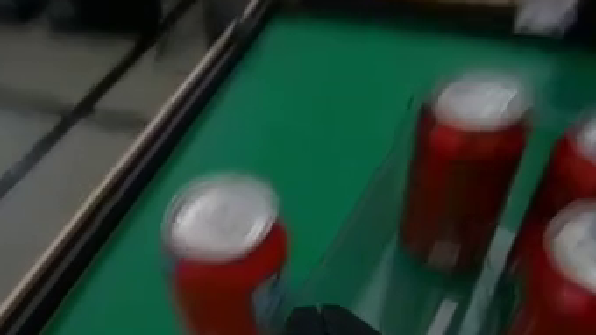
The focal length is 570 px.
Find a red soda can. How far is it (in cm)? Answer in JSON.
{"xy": [223, 228], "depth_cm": 27.5}
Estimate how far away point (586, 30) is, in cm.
59.5
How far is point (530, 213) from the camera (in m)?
0.344
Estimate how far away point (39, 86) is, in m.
2.305
